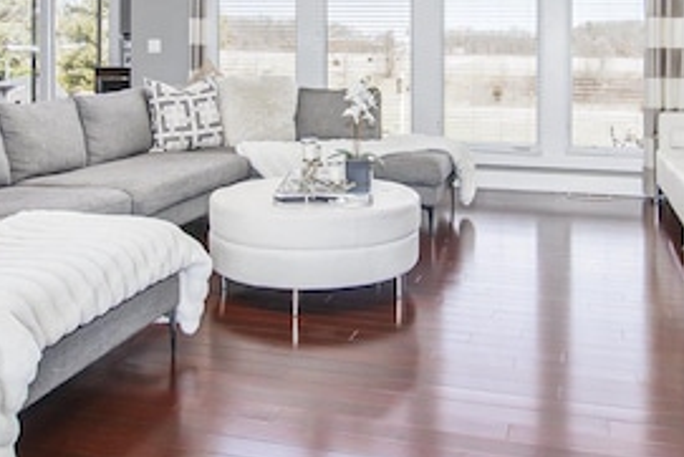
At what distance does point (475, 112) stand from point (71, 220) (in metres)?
4.49

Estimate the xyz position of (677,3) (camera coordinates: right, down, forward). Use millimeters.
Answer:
(2386, -1599, 6051)

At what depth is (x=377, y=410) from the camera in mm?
2733

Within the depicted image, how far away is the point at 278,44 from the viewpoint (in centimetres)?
721

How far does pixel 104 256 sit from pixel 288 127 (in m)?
3.33

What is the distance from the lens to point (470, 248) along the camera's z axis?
4871 mm

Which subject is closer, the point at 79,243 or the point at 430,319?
the point at 79,243

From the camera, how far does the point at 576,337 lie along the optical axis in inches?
134

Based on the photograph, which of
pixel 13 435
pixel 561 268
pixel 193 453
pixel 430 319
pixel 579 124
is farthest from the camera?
pixel 579 124

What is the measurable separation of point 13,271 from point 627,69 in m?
5.30

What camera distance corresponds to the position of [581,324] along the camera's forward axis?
3.55 m

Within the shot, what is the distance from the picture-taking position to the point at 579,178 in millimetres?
6689

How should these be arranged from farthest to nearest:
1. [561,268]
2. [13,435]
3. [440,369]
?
[561,268] > [440,369] > [13,435]

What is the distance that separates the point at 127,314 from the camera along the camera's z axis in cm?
277

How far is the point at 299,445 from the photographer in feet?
8.16

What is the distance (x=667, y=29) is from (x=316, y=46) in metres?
2.73

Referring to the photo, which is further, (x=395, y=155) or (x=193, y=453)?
(x=395, y=155)

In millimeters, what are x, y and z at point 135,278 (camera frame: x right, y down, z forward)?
(-625, 144, 2690)

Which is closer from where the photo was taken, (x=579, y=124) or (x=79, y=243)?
(x=79, y=243)

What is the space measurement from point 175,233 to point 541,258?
2.28 m

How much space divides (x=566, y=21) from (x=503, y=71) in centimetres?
61

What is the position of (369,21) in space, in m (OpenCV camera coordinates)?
(0.22, -1.69, 6.95)

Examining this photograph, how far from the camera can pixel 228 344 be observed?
3318 mm
